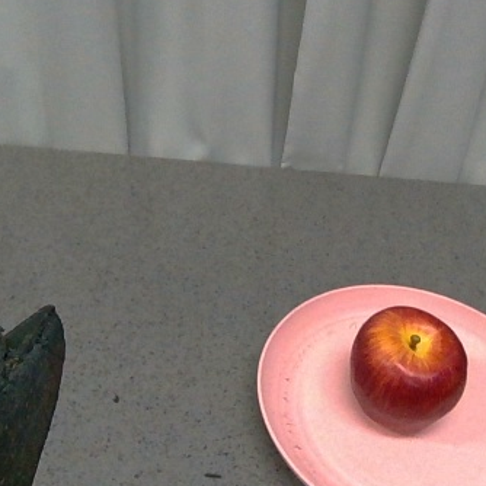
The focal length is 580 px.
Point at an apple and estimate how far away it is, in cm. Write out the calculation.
Position in the image: (408, 352)
Edge pixels: (376, 313), (437, 420)
Span in the image = √((437 - 376)² + (420 - 313)²) = 123 px
True span ≈ 8.1 cm
Depth = focal length × true span / span in the image = 580 × 8.1 / 123 = 38.2 cm
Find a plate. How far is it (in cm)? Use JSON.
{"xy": [485, 476], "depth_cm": 38.9}
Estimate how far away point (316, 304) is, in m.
0.49
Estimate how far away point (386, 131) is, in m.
0.72
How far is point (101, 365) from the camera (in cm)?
46.0
